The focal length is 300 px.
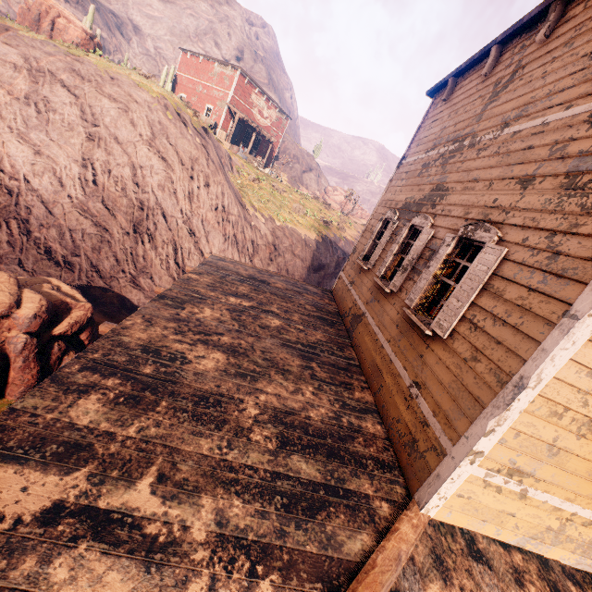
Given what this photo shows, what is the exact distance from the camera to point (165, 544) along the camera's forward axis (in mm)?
2303

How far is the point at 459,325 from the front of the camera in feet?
12.9

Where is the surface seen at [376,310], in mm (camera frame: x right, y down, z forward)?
(1785, 316, 6527)

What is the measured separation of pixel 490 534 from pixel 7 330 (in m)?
9.30

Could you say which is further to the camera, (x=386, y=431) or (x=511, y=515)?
(x=386, y=431)

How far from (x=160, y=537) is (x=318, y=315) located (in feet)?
20.0

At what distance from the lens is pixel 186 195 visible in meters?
14.7

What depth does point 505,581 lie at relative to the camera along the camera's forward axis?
3.06 metres

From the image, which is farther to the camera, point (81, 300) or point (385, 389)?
point (81, 300)

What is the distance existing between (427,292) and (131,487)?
471 cm

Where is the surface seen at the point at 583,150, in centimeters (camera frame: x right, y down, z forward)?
(316, -161, 326)

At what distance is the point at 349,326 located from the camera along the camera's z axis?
770cm

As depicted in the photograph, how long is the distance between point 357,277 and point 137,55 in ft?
202

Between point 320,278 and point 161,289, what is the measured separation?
54.9ft

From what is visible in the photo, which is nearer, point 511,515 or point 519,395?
point 519,395

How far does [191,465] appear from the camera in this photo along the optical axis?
2959 mm

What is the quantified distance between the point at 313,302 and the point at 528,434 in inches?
251

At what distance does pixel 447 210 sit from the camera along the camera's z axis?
5477 millimetres

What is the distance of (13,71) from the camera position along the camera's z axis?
40.6ft

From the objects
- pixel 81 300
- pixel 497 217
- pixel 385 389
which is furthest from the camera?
pixel 81 300

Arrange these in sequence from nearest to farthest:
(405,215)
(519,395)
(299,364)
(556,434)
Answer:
(519,395) → (556,434) → (299,364) → (405,215)

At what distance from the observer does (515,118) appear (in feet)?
15.3

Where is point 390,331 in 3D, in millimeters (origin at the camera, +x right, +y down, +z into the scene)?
(1783, 670, 5566)
